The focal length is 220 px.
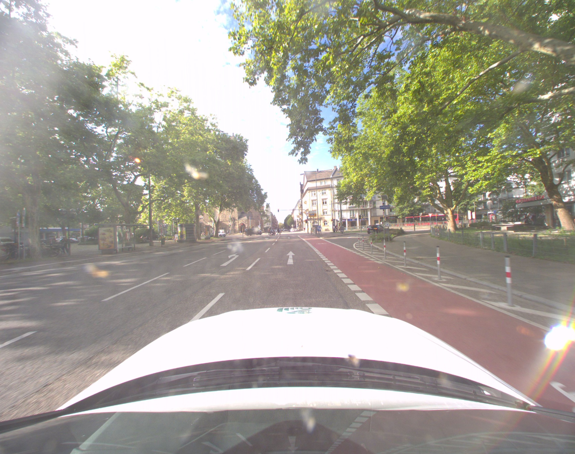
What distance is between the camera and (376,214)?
246ft

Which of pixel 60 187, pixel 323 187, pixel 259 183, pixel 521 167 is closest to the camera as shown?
pixel 521 167

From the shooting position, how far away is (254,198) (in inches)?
1788

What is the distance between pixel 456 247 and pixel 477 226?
27924mm

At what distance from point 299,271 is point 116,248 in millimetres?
17594

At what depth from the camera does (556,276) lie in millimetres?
5370

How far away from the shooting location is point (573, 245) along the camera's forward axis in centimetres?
758

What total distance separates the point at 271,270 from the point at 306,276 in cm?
176

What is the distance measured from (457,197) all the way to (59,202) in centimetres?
5021

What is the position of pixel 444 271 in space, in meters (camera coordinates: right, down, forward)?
(4.86, 1.44, 6.85)

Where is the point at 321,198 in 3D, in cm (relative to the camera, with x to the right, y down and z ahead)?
(1092, -959, 7751)

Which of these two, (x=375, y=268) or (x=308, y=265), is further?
(x=308, y=265)

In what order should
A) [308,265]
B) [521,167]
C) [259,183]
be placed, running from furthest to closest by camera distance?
[259,183], [521,167], [308,265]

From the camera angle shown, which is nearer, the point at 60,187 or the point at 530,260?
the point at 530,260

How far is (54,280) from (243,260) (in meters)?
6.61

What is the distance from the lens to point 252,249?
16361 millimetres

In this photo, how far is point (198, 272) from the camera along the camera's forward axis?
7718 millimetres

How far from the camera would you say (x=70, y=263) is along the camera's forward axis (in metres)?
12.2

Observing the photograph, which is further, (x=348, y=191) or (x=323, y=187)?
(x=323, y=187)

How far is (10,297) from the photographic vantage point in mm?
5387

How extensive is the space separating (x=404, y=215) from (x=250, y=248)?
198 ft

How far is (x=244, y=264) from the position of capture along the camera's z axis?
9.15 meters

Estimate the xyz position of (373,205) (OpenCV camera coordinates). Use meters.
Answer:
(28.63, -7.02, 75.12)
